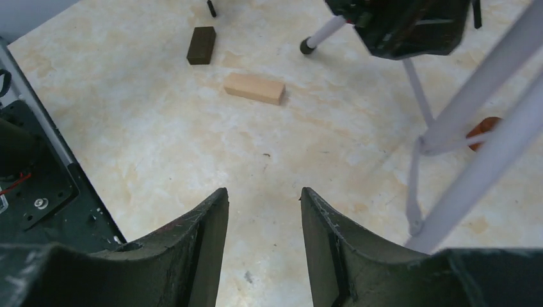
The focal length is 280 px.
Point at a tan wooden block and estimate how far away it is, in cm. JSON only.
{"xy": [248, 86], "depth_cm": 35.3}
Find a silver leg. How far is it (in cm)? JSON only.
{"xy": [521, 43], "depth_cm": 14.4}
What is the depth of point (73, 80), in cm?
41.4
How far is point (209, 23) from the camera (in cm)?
42.6
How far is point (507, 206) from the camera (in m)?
0.270
